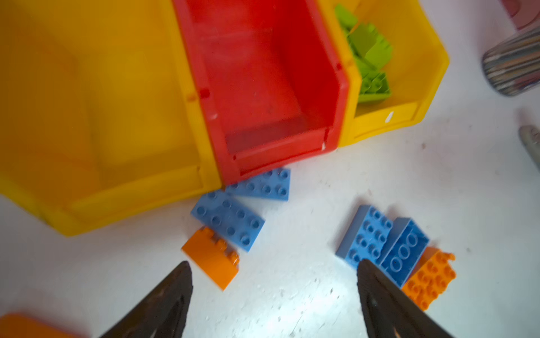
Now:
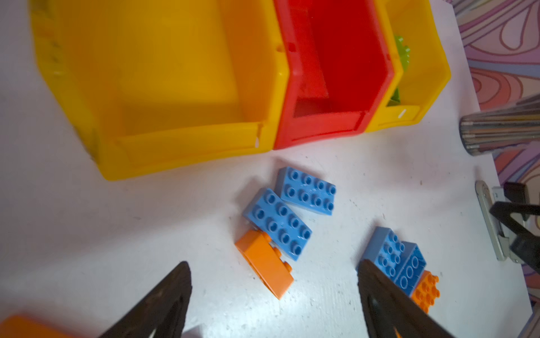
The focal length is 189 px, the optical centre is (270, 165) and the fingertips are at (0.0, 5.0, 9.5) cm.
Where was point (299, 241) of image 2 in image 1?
[249, 231]
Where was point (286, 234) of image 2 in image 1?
[231, 226]
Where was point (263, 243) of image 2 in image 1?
[201, 238]
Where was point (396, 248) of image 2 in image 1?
[381, 225]
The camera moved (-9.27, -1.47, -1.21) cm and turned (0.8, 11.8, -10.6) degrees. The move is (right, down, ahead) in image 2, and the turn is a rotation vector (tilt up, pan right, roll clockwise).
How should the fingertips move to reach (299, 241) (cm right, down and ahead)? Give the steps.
Match in image 1: (249, 231)
Lens distortion: small
Corrected for the turn = (249, 231) rotated by (-0.8, -11.8, 10.6) degrees = (195, 229)
Shift in x = 195 - 299 = -104 px
Pixels from centre = 195 - 270 = -75 px
Depth = (focal length · move right - pixels from centre · move ahead) / shift = (189 · (-9.27) - (-75) · (-1.21)) / (-104) = (-1752.03 - 90.75) / (-104) = -1842.78 / (-104) = 17.7 cm
Right of the camera ≈ 2.7 cm
Down from the camera ≈ 6.6 cm
From the fingertips = (right, down, depth) - fingertips = (2.7, 6.6, 17.7) - (0.0, 5.0, 9.5) = (2.7, 1.6, 8.2) cm
Between the fingers? no
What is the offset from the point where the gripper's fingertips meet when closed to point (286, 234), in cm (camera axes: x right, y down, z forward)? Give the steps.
Match in image 1: (231, 226)
Lens distortion: small
Corrected for the turn = (231, 226) rotated by (-0.8, -11.8, 10.6) degrees = (176, 221)
Shift in x = 176 - 286 = -110 px
Pixels from centre = 176 - 270 = -94 px
Depth = (focal length · move right - pixels from centre · move ahead) / shift = (189 · (-9.27) - (-94) · (-1.21)) / (-110) = (-1752.03 - 113.74) / (-110) = -1865.77 / (-110) = 17.0 cm
Right of the camera ≈ 1.4 cm
Down from the camera ≈ 5.7 cm
From the fingertips = (right, down, depth) - fingertips = (1.4, 5.7, 17.0) - (0.0, 5.0, 9.5) = (1.4, 0.7, 7.5) cm
Between the fingers? no
